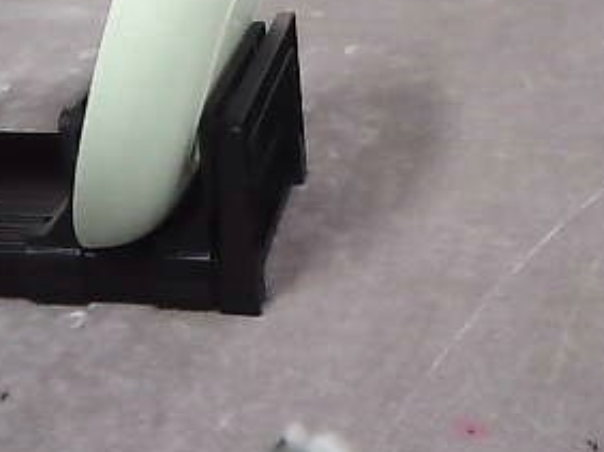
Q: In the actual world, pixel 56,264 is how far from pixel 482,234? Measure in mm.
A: 173 millimeters
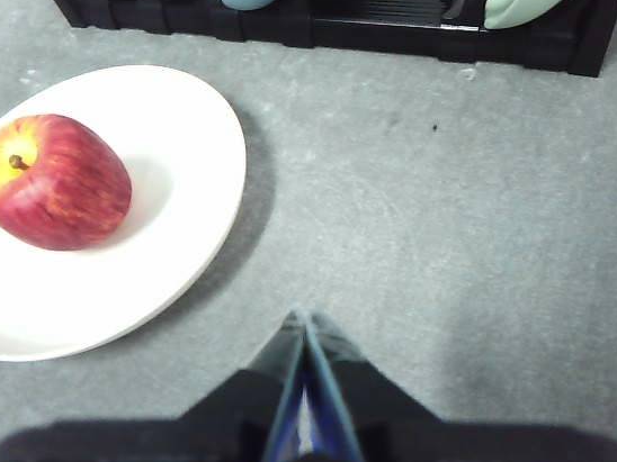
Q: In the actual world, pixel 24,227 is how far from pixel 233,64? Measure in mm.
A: 182 millimeters
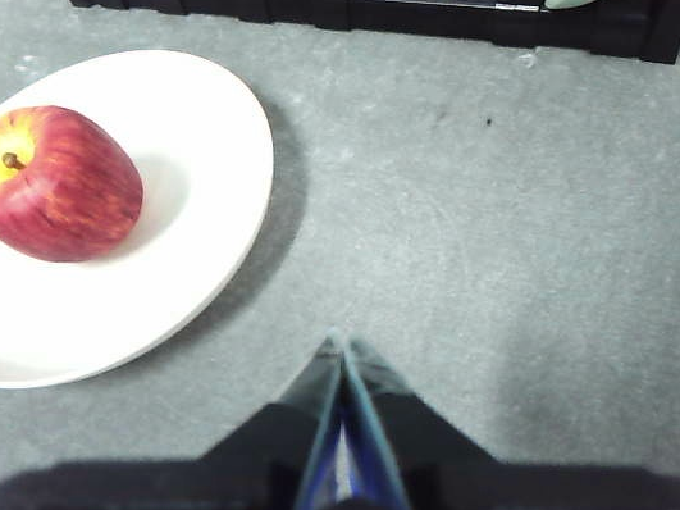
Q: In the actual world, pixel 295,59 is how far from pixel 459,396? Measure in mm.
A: 222 millimeters
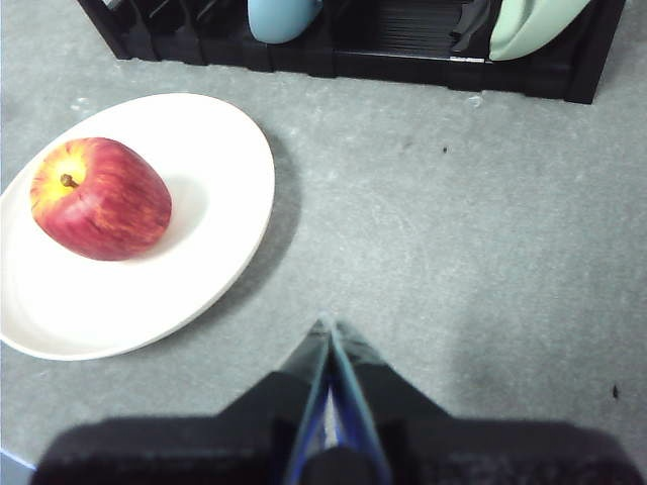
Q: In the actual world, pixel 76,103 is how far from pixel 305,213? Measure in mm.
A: 256 millimeters
